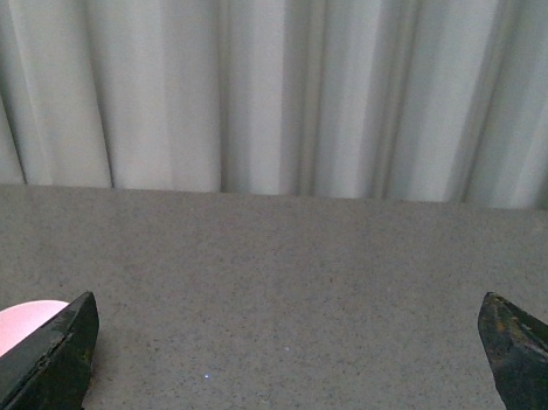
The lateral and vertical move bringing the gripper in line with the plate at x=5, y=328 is 9.2 inches left and 10.2 inches down.
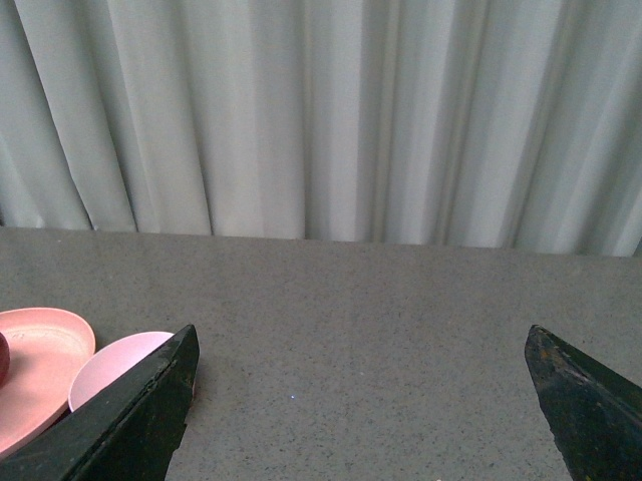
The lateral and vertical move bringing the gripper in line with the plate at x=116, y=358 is 9.3 inches left and 10.2 inches down.
